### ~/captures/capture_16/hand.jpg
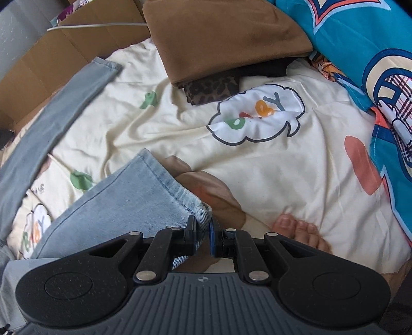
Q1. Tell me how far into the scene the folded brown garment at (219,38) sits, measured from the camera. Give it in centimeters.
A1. Around 27.5 cm

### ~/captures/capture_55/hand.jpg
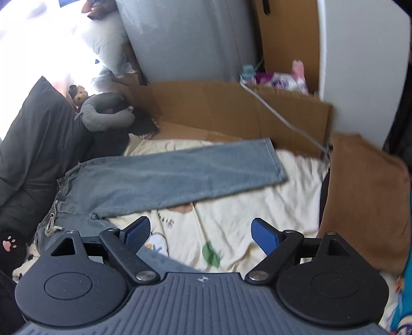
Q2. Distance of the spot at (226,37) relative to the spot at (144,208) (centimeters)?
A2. Around 65.5 cm

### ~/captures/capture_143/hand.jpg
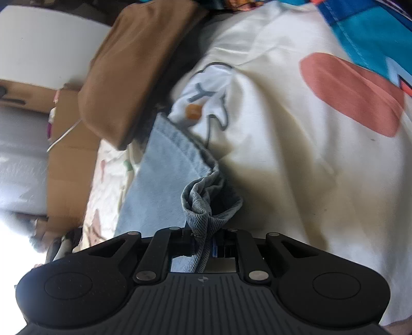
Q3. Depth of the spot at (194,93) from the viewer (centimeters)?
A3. Around 24.5 cm

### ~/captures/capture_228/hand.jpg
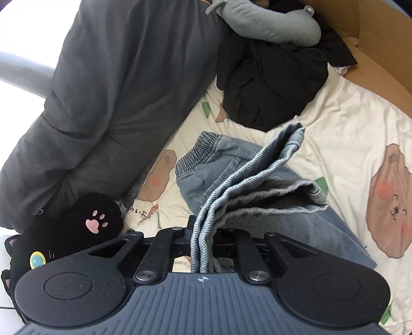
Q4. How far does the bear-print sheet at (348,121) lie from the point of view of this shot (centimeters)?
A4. Around 35.1 cm

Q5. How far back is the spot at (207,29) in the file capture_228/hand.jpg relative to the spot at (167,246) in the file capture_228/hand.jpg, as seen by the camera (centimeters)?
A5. Around 31.5 cm

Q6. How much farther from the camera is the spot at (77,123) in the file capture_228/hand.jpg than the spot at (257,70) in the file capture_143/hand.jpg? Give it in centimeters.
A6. 25.4 cm

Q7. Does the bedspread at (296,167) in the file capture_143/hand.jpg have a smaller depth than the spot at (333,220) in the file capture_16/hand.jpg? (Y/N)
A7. Y

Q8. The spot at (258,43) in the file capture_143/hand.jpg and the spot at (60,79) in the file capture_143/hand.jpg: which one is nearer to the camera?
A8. The spot at (258,43) in the file capture_143/hand.jpg

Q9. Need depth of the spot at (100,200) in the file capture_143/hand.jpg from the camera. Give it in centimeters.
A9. Around 55.2 cm

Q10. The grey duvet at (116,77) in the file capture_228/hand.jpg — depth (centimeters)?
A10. Around 40.2 cm

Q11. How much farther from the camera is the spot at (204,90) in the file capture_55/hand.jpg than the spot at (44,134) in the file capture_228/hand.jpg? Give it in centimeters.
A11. 30.4 cm

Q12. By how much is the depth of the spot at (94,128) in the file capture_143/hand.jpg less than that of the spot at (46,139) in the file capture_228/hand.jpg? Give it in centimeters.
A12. 7.2 cm

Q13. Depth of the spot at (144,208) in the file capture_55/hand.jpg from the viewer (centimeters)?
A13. Around 60.0 cm

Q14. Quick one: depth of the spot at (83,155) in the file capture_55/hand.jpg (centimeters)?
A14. Around 78.9 cm

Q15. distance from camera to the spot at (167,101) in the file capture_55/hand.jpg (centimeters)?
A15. Around 84.4 cm

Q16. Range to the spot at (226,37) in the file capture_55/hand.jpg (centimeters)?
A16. Around 54.9 cm

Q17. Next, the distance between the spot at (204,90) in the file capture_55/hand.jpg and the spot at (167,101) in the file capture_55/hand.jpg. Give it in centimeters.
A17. Around 24.1 cm

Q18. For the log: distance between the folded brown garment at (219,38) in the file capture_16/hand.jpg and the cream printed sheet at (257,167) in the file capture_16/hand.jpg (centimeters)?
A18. Around 23.4 cm

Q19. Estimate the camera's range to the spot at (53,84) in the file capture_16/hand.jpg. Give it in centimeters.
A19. Around 49.2 cm

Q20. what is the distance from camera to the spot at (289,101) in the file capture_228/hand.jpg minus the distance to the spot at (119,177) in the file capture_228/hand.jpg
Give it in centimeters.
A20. Around -19.6 cm

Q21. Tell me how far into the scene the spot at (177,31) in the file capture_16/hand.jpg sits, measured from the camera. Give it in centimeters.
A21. Around 26.9 cm

